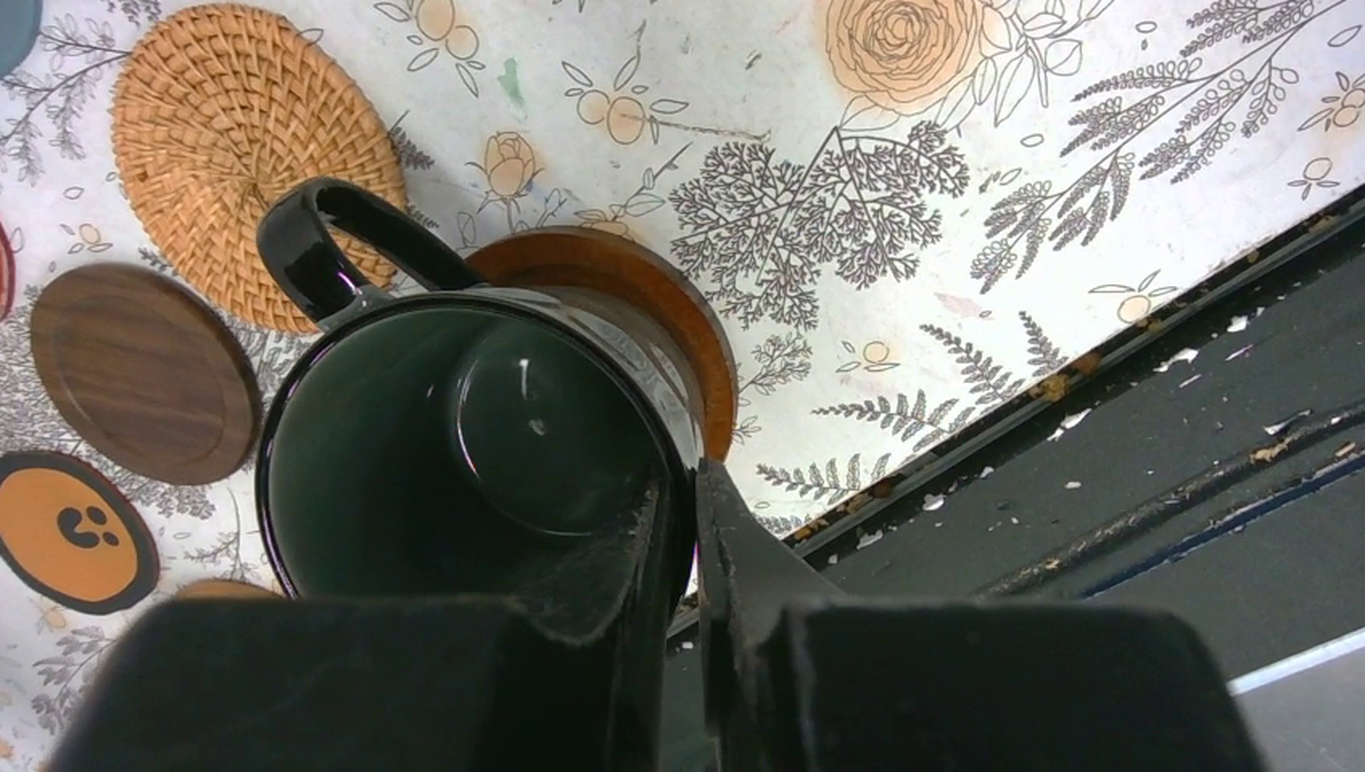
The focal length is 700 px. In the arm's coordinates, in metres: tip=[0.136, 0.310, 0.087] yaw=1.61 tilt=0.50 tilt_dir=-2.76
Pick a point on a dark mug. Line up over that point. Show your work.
Dark mug: at (480, 438)
Going straight down, the gripper lands at: (685, 479)
Offset right in the picture ≈ -0.061 m
Offset up in the picture ≈ -0.010 m, ignoring height (the point only appears above the landing spot because of the viewpoint)
Picture right, in the arm's axes = (cos(yaw), sin(yaw)) = (cos(1.61), sin(1.61)) = (-0.039, 0.999)
Picture up, in the arm's axes = (-sin(yaw), cos(yaw)) = (-0.999, -0.039)
Move = offset right × picture right + offset up × picture up = -0.061 × (-0.039, 0.999) + (-0.010) × (-0.999, -0.039) = (0.012, -0.061) m
Target = tip + move = (0.136, 0.310) + (0.012, -0.061) = (0.148, 0.249) m
Length of the move = √(0.012² + (-0.061)²) = 0.062 m
Lined up to begin with (within 0.02 m)? 0.062 ≥ 0.02, so no
